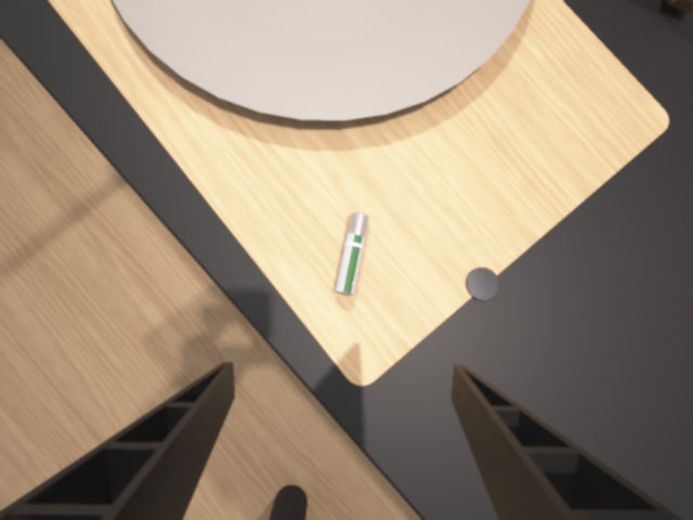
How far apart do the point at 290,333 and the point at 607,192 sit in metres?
0.20

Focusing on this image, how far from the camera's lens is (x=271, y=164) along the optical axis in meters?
0.22

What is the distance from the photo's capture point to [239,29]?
8.61 inches

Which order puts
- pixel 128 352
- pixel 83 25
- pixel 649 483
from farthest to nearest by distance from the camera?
pixel 128 352
pixel 83 25
pixel 649 483

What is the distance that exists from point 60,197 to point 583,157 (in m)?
1.33

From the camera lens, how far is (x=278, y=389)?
1071 millimetres

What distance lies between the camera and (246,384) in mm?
1069

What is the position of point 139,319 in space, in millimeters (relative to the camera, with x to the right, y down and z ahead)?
(-588, 167, 1079)

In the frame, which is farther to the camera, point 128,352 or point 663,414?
point 128,352

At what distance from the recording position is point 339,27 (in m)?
0.23

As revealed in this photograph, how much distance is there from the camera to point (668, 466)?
0.671ft

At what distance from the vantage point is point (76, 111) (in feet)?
0.71

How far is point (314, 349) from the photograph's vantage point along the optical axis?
0.670 ft

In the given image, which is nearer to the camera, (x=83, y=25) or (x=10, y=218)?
(x=83, y=25)

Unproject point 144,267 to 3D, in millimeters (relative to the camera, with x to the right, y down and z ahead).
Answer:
(-584, 20, 1100)

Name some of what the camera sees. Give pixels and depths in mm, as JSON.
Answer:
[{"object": "coin", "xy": [482, 283], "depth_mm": 211}, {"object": "battery", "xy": [352, 254], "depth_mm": 201}]

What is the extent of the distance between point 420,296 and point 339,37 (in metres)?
0.16

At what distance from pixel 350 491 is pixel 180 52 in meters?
1.12
